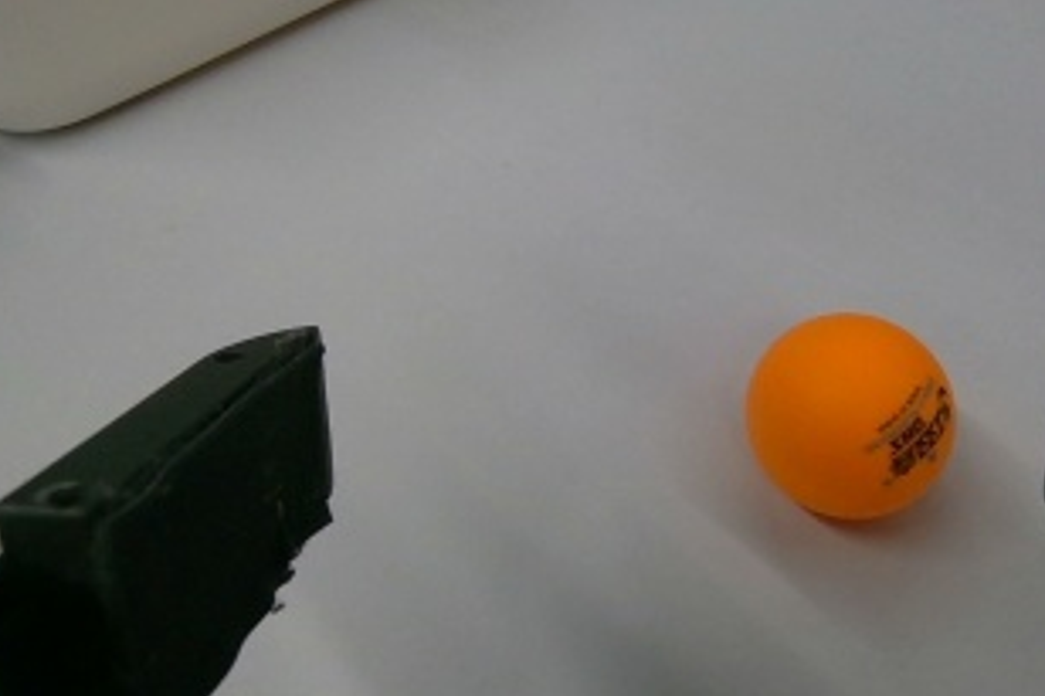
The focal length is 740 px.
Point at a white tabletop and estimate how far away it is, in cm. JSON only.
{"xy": [609, 178], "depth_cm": 22.6}
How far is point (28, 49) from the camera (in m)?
0.234
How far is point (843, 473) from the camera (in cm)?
13.2
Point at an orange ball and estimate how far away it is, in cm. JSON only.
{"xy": [853, 415], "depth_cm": 13.2}
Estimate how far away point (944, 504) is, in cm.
15.2
